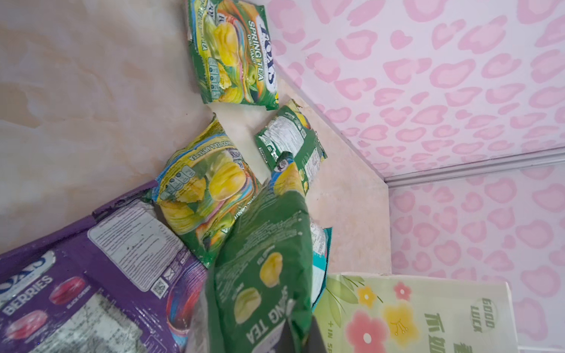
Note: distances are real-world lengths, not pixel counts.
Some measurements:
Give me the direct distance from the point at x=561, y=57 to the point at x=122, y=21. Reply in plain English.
Measured in 3D, the distance from the point at x=561, y=57 to the point at x=122, y=21 is 0.638 meters.
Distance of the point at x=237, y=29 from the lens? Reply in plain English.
The point at x=237, y=29 lies at roughly 0.332 meters from the camera.
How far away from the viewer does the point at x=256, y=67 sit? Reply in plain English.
The camera sees the point at x=256, y=67 at a depth of 0.350 meters.
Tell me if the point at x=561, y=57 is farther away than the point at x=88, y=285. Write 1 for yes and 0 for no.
1
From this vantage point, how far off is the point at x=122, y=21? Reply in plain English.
The distance from the camera to the point at x=122, y=21 is 0.258 meters.
